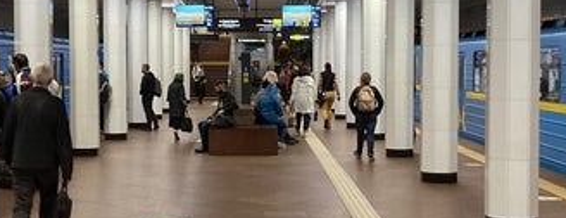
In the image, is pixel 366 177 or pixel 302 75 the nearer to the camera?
pixel 366 177

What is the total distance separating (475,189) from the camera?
11.9 metres

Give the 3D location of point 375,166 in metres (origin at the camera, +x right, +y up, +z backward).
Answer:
(1.44, -0.90, -14.49)

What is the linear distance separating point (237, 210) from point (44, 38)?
4.99m

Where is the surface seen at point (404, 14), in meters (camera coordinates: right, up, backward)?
(2.06, 1.60, -15.78)

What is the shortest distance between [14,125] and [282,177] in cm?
645

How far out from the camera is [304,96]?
19971 millimetres

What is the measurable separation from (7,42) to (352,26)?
9708 mm

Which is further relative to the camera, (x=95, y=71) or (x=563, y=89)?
(x=95, y=71)

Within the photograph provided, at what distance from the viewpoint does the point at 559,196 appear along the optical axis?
36.3 ft

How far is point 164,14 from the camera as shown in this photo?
98.1 ft

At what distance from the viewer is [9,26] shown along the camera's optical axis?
115 ft

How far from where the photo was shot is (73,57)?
16292mm

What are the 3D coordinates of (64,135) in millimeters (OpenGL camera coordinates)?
(-1677, -205, -7026)

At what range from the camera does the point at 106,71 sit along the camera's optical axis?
63.7 ft

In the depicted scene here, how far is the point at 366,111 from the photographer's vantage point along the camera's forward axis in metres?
15.4

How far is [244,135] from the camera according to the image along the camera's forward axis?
1638cm

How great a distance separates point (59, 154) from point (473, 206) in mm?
5235

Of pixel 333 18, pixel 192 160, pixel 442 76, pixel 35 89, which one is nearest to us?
pixel 35 89

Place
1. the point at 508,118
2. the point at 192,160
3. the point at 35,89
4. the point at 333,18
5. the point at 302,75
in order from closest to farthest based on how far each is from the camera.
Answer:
the point at 35,89
the point at 508,118
the point at 192,160
the point at 302,75
the point at 333,18

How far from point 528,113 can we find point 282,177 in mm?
4954

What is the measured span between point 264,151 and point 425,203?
6091mm

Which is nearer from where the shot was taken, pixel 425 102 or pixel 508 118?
pixel 508 118
